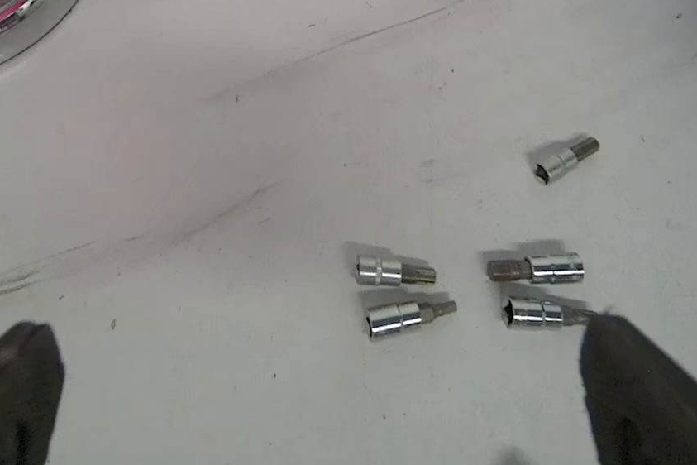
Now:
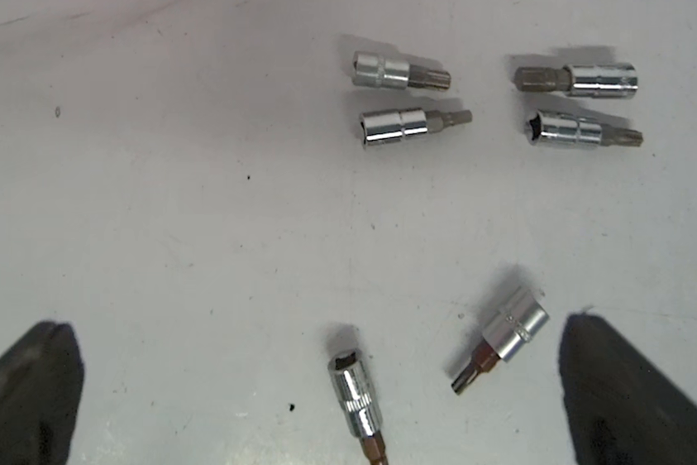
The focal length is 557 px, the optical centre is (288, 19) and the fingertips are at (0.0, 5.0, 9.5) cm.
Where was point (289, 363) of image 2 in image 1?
out of view
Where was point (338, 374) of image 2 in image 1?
out of view
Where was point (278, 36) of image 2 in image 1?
[294, 246]
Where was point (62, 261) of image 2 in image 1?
out of view
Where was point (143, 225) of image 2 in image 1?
[183, 428]
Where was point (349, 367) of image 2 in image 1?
out of view
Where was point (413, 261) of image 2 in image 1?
[422, 449]
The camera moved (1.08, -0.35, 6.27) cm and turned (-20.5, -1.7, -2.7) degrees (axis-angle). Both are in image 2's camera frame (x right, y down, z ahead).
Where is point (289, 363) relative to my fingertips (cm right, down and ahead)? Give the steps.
Match in image 1: out of view, so can't triangulate
Estimated depth ≈ 17.6 cm
Right of the camera ≈ 0.0 cm
Down from the camera ≈ 10.2 cm
From the fingertips = (right, down, depth) - fingertips = (0.0, 10.2, 17.6) - (0.0, 5.0, 9.5) = (0.0, 5.2, 8.1) cm
Would closing now pinch that exact spot? no
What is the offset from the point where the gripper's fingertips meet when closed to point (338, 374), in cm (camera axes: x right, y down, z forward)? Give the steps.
Match in image 1: out of view, so can't triangulate
Estimated depth ≈ 17.0 cm
Right of the camera ≈ 1.5 cm
Down from the camera ≈ 10.1 cm
From the fingertips = (right, down, depth) - fingertips = (1.5, 10.1, 17.0) - (0.0, 5.0, 9.5) = (1.5, 5.1, 7.5) cm
Would closing now pinch that exact spot? no
